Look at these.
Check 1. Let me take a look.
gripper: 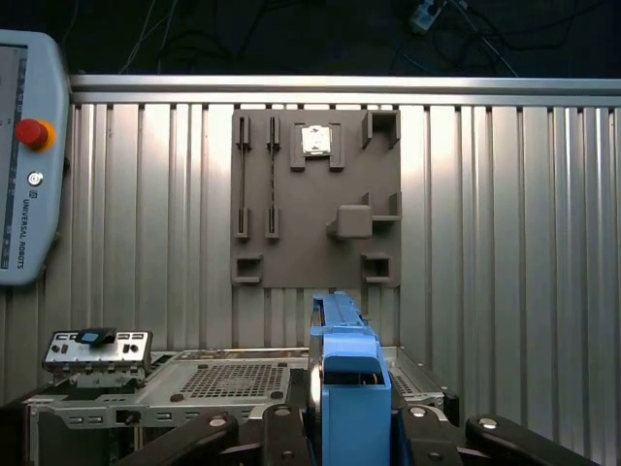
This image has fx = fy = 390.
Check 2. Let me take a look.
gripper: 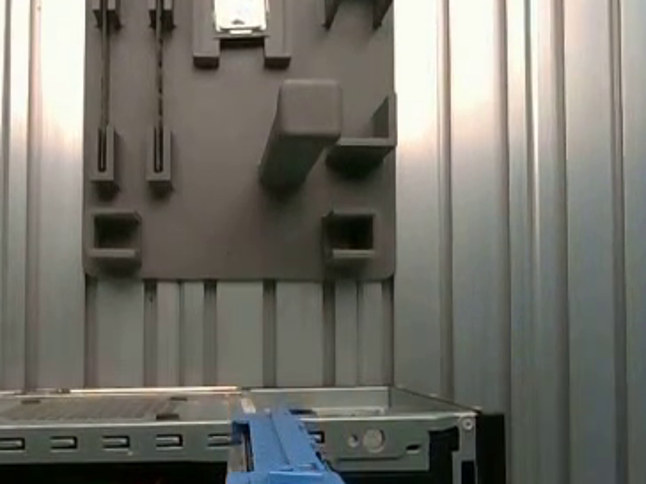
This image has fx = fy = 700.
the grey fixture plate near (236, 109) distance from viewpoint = 0.475 meters
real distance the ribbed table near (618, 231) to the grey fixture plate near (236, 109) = 0.274 meters
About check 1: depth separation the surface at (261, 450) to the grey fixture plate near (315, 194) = 0.369 meters
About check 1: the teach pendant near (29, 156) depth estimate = 0.438 meters
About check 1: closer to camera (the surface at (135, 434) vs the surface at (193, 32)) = The surface at (135, 434)
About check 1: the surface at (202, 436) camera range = 0.096 meters
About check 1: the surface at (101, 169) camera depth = 0.474 meters
